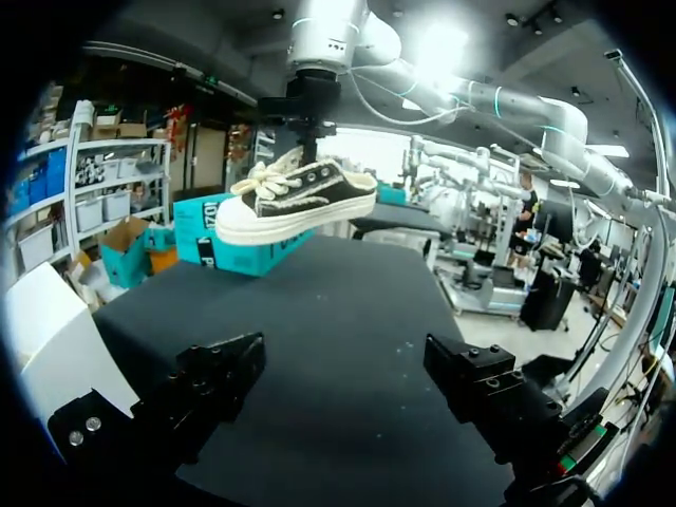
### From the viewpoint of this shot, is the spot at pixel 536,203 under 14 ft away?
a. Yes
b. No
a

### Where along the depth axis is the spot at pixel 513,173, counting from the camera?
a. 5.2 ft
b. 3.3 ft
a

### Tell me the distance between the camera and the spot at pixel 313,340.
a. 0.6 ft
b. 1.7 ft
c. 0.3 ft
d. 1.0 ft
d

### From the camera, how far is the spot at pixel 421,323?
a. 3.7 ft
b. 2.1 ft
c. 6.4 ft
d. 1.2 ft
d

### From where this photo was taken, how far away is the spot at pixel 345,91?
a. 7.1 ft
b. 13.7 ft
b

### Which has the larger distance to the camera, the spot at pixel 229,221 or the spot at pixel 373,214?
a. the spot at pixel 373,214
b. the spot at pixel 229,221
a

### Say how far the spot at pixel 513,173 is from the spot at pixel 421,323.
a. 4.6 ft
b. 7.0 ft
b

